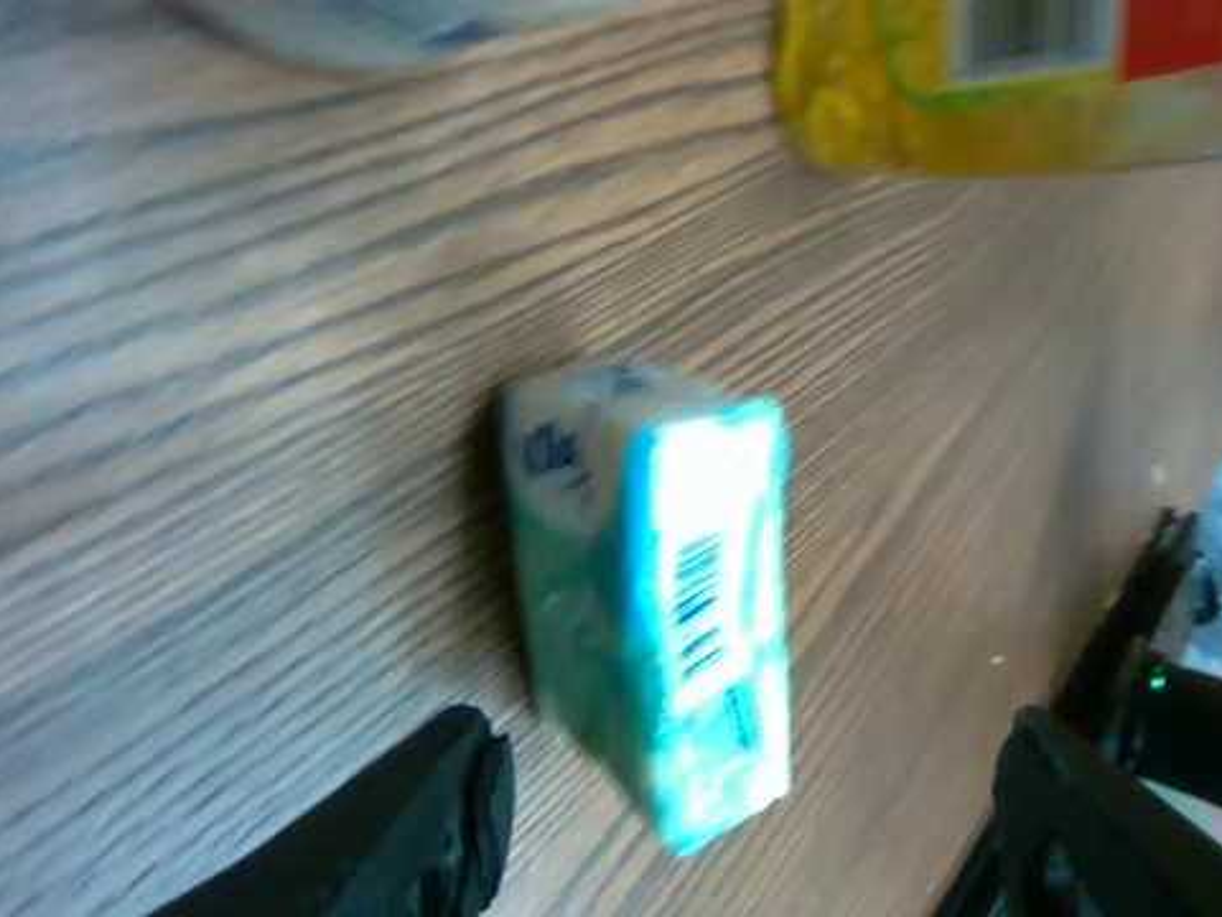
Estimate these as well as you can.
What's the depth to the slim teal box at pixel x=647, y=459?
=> 11.6 centimetres
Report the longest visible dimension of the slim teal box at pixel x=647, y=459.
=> 7.1 centimetres
